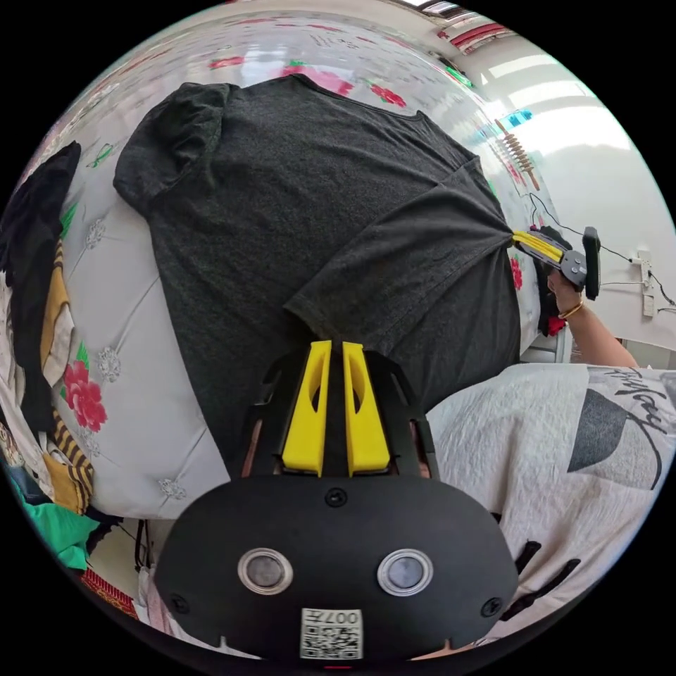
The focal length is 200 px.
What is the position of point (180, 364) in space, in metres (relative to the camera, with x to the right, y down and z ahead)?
(-0.142, 0.017, 0.141)

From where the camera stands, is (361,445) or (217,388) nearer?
(361,445)

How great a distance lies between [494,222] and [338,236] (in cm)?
35.1

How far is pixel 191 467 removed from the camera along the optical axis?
14.6cm

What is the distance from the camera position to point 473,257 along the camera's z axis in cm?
25.0

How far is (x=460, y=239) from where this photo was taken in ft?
0.792

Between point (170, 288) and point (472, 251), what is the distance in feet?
1.275

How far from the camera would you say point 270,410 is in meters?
0.077

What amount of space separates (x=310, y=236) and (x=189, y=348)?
0.150m

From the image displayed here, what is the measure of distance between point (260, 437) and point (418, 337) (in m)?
0.212

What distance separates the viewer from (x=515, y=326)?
34.7cm

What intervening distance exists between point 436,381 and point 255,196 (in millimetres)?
302

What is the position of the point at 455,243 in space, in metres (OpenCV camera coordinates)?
(0.168, -0.148, 0.237)

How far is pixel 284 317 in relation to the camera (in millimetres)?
172

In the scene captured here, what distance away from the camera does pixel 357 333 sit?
0.641ft

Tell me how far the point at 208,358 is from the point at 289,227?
139 mm

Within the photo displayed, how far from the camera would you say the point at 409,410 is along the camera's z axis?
0.078 meters

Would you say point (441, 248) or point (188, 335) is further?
point (441, 248)

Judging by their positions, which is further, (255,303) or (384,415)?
(255,303)

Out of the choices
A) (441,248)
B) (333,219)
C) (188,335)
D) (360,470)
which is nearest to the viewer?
(360,470)

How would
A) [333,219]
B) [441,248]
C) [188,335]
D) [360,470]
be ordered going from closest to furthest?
1. [360,470]
2. [188,335]
3. [333,219]
4. [441,248]

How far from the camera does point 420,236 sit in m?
0.211

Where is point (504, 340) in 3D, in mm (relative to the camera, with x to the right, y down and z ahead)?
(342, -9, 327)
